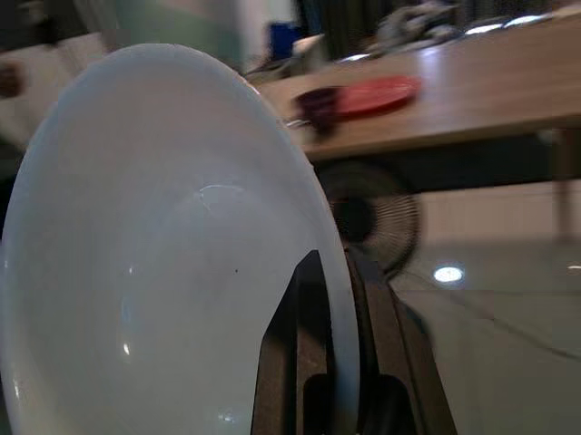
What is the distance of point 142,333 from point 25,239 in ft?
0.187

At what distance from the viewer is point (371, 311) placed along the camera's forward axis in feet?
0.238

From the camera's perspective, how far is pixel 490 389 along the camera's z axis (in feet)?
2.765

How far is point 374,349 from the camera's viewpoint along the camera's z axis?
6.6cm

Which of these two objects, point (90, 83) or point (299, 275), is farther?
point (90, 83)

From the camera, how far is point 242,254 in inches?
4.97

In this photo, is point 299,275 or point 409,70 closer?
point 299,275

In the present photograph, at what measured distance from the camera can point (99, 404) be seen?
0.442ft

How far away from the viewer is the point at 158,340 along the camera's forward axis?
0.460 ft

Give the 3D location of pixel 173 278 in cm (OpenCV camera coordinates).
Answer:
(-4.6, 2.6, 14.1)

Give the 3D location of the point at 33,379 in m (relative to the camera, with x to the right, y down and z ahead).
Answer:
(-0.096, 0.062, 0.134)

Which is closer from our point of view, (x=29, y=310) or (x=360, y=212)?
(x=29, y=310)

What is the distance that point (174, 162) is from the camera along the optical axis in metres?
0.132

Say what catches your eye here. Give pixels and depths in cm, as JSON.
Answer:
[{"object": "bowl", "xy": [153, 244], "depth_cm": 14.5}]

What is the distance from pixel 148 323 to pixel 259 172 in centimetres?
7.8

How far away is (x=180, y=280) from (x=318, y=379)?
9.1 centimetres

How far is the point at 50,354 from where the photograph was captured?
0.138 m

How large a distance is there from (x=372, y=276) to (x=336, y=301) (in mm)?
15
